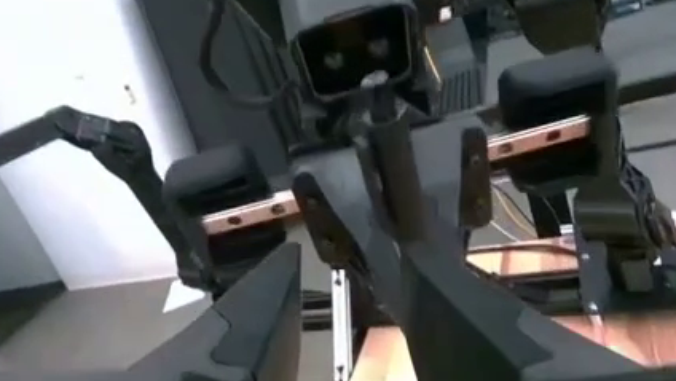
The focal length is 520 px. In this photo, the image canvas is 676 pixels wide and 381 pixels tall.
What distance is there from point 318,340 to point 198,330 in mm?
779

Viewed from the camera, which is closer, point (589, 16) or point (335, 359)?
point (589, 16)

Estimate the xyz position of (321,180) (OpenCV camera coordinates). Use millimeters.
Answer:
(-6, -4, 186)

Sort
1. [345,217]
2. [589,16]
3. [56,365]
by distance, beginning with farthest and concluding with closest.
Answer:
[56,365] → [589,16] → [345,217]

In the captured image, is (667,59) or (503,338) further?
(667,59)

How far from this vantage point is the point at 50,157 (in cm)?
337.7

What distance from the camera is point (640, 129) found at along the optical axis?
301.9 cm

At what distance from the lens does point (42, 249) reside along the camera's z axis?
3786 millimetres

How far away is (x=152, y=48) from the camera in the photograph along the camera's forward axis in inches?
124.48

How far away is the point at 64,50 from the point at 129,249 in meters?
1.392

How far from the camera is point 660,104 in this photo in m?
3.229

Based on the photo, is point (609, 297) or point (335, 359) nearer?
point (609, 297)

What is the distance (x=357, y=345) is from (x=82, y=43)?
9.718 feet

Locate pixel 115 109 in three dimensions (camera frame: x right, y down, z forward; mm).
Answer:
(-1392, -507, 3135)

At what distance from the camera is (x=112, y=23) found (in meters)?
3.041

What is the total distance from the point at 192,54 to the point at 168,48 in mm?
147

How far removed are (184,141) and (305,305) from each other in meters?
2.659

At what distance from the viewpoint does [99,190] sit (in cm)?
339.6

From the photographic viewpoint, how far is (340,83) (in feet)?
0.747

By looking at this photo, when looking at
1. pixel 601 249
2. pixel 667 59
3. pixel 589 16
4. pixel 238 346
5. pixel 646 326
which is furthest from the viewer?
pixel 667 59

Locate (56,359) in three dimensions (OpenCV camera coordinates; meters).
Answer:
(-1.653, 0.993, 2.956)

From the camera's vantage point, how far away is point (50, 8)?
2.941 meters
